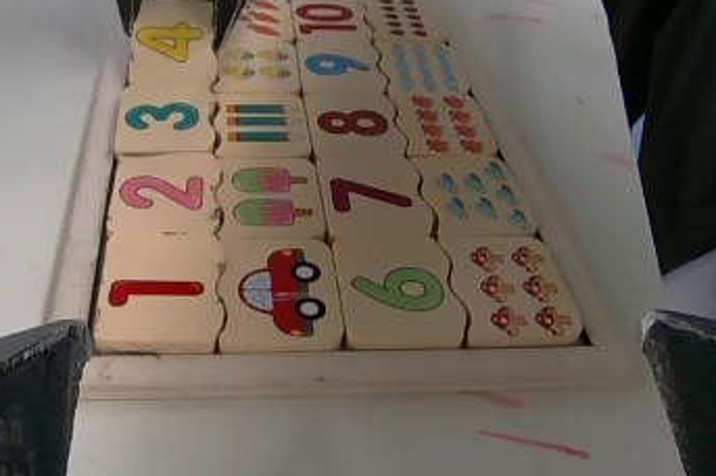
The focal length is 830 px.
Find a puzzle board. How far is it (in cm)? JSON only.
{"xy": [312, 211], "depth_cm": 21.6}
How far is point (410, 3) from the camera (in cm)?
31.8
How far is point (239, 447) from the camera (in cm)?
16.3
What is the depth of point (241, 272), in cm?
19.6
